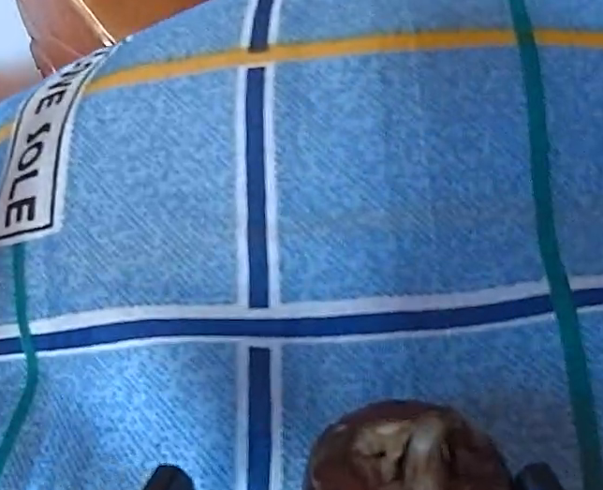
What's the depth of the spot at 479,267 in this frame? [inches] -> 5.7 in
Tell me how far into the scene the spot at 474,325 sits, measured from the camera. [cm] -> 13.8 cm
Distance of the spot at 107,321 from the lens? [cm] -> 15.4 cm
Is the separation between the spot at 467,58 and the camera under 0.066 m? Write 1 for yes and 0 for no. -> 0
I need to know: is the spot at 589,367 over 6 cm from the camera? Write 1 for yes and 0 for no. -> 1
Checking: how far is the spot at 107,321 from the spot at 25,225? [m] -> 0.045 m
